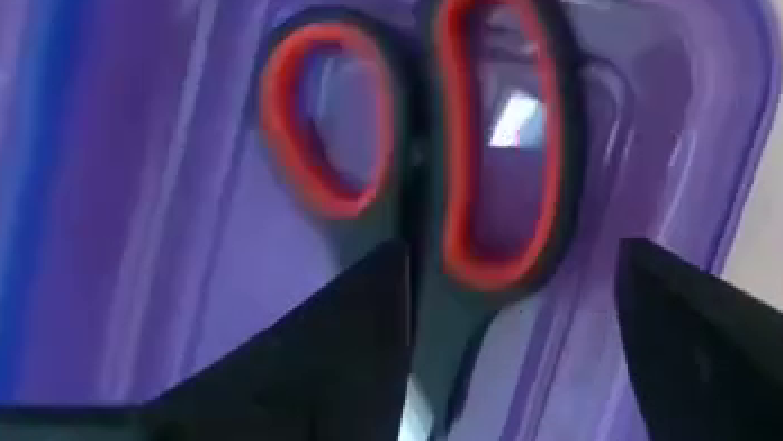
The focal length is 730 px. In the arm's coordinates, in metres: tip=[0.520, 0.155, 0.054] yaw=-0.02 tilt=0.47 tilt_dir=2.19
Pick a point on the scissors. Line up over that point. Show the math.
Scissors: pixel (415, 205)
Going straight down, the gripper lands at: (561, 244)
Error right in the image ≈ -0.032 m
Error up in the image ≈ 0.007 m
Image right, in the arm's axes = (cos(yaw), sin(yaw)) = (cos(-0.02), sin(-0.02)) = (1.000, -0.020)
Image up, in the arm's axes = (-sin(yaw), cos(yaw)) = (0.020, 1.000)
Move = error right × image right + error up × image up = -0.032 × (1.000, -0.020) + 0.007 × (0.020, 1.000) = (-0.032, 0.008) m
Goal = tip + move = (0.520, 0.155) + (-0.032, 0.008) = (0.488, 0.163) m
Distance to move = √((-0.032)² + 0.008²) = 0.033 m
Lined up already (within 0.02 m)? 0.033 ≥ 0.02, so no
